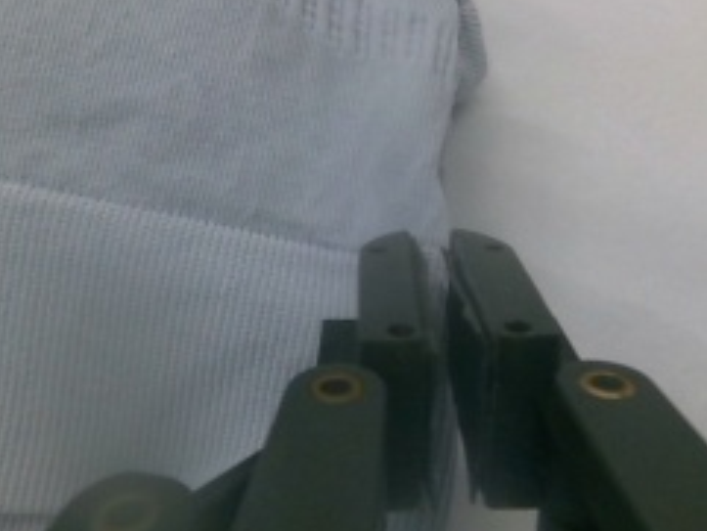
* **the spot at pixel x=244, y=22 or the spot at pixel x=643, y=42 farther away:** the spot at pixel x=643, y=42
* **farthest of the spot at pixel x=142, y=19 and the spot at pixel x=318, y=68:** the spot at pixel x=318, y=68
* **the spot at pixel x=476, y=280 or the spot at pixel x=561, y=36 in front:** the spot at pixel x=476, y=280
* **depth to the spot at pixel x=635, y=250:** 15.4 centimetres
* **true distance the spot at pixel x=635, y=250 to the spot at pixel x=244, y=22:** 10.5 centimetres
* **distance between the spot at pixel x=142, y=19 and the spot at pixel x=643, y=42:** 16.0 centimetres
